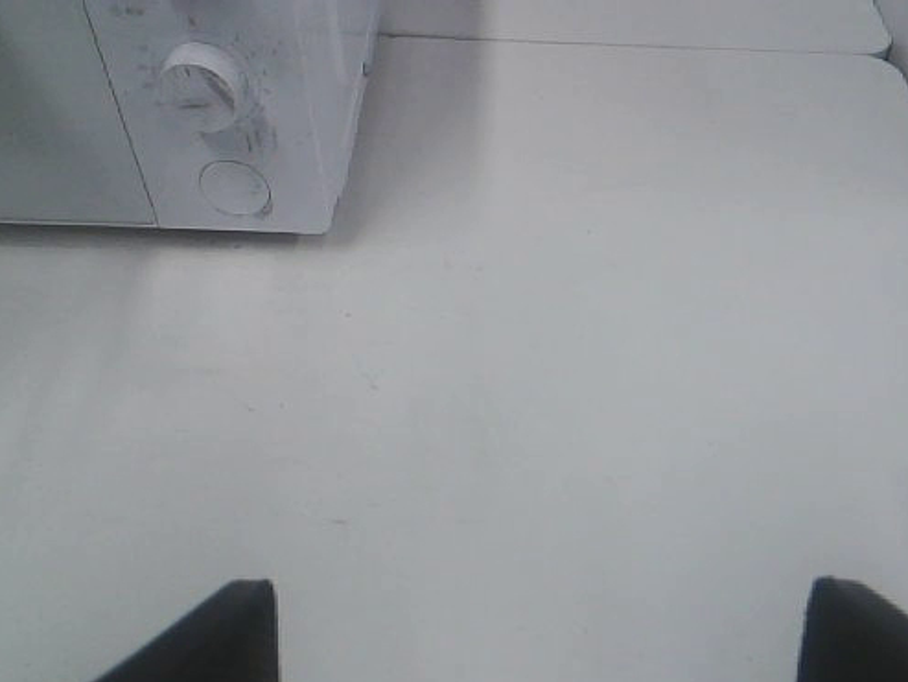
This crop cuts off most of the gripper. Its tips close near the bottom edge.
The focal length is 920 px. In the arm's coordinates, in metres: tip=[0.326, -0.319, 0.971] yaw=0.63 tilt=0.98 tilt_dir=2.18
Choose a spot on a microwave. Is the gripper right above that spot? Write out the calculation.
Microwave: at (205, 115)
Where the gripper would land: below the picture
Gap right in the picture ≈ -0.148 m
Gap up in the picture ≈ 0.320 m
Picture right, in the arm's axes = (cos(yaw), sin(yaw)) = (cos(0.63), sin(0.63)) = (0.808, 0.589)
Picture up, in the arm's axes = (-sin(yaw), cos(yaw)) = (-0.589, 0.808)
Move = gap right · picture right + gap up · picture up = -0.148 · (0.808, 0.589) + 0.320 · (-0.589, 0.808) = (-0.308, 0.171) m
Target = tip + move = (0.326, -0.319) + (-0.308, 0.171) = (0.018, -0.148) m
Length of the move = √((-0.308)² + 0.171²) = 0.352 m
Lined up (within 0.02 m)? 0.352 ≥ 0.02, so no
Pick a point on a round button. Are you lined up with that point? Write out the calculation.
Round button: at (234, 185)
Where the gripper would land: below the picture
Gap right in the picture ≈ -0.148 m
Gap up in the picture ≈ 0.332 m
Picture right, in the arm's axes = (cos(yaw), sin(yaw)) = (cos(0.63), sin(0.63)) = (0.808, 0.589)
Picture up, in the arm's axes = (-sin(yaw), cos(yaw)) = (-0.589, 0.808)
Move = gap right · picture right + gap up · picture up = -0.148 · (0.808, 0.589) + 0.332 · (-0.589, 0.808) = (-0.315, 0.181) m
Target = tip + move = (0.326, -0.319) + (-0.315, 0.181) = (0.011, -0.138) m
Length of the move = √((-0.315)² + 0.181²) = 0.363 m
Lined up (within 0.02 m)? 0.363 ≥ 0.02, so no
